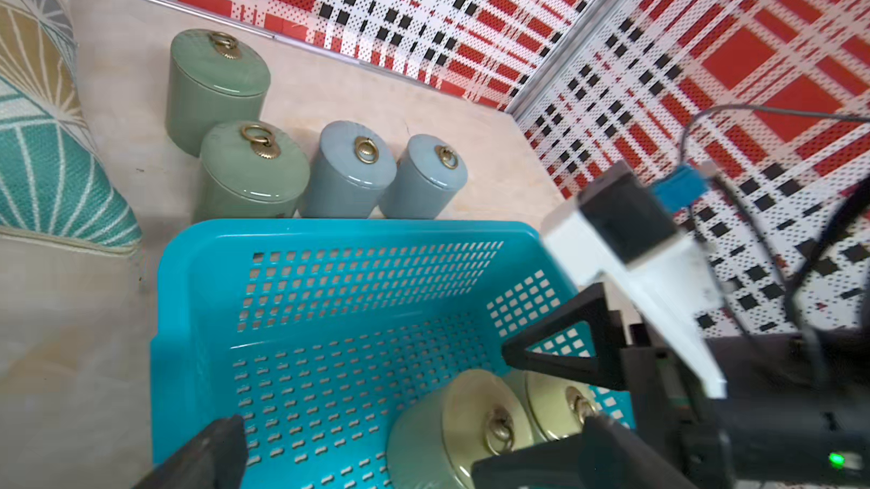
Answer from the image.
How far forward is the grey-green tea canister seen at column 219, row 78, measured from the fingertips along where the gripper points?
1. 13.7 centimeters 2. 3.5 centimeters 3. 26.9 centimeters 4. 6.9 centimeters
3.
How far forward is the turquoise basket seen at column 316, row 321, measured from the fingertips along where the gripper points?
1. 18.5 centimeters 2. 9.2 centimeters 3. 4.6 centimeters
1.
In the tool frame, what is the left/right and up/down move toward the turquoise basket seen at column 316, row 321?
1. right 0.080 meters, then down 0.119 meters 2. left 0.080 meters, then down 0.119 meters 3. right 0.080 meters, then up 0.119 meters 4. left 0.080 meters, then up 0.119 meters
2.
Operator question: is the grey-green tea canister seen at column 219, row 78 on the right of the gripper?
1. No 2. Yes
1.
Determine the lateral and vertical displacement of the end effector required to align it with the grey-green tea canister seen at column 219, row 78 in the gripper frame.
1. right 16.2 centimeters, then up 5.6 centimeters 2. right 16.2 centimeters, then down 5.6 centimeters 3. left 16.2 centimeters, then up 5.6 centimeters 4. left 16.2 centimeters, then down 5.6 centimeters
3.
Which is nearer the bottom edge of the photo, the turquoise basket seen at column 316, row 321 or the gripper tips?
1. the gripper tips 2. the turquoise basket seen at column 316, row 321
1.
